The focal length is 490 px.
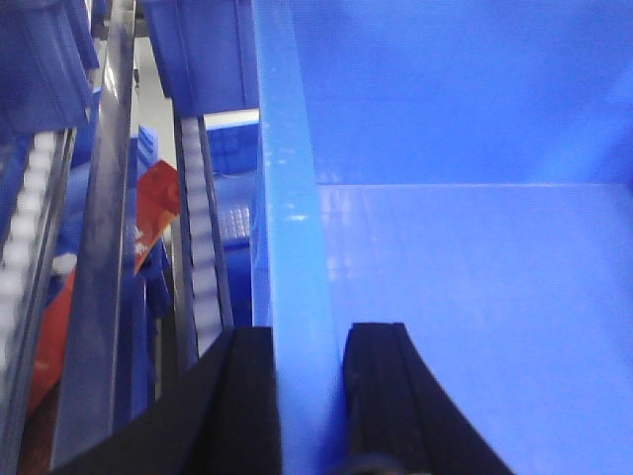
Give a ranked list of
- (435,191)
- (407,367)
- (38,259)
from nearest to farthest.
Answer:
1. (407,367)
2. (435,191)
3. (38,259)

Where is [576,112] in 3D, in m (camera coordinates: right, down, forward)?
(0.179, -0.068, 0.326)

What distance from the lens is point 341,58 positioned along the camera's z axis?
0.27 m

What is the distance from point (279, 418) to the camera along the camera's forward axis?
89 millimetres

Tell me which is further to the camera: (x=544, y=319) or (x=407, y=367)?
(x=544, y=319)

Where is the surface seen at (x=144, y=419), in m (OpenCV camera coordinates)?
(-0.025, 0.032, 0.076)

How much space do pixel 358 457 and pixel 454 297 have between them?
262mm

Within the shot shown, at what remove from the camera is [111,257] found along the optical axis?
439 millimetres

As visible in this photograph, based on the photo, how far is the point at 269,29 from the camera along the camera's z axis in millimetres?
225

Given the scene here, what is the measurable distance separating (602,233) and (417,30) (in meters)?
0.21

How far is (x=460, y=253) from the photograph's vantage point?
1.113ft

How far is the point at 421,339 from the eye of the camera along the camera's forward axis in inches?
11.90

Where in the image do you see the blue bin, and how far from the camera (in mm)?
(475, 278), 329 mm

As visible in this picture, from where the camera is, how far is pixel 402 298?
12.42 inches

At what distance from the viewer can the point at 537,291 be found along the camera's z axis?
1.080ft

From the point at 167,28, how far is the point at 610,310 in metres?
0.50

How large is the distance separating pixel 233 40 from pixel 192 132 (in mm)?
130

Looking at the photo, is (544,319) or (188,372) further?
(544,319)
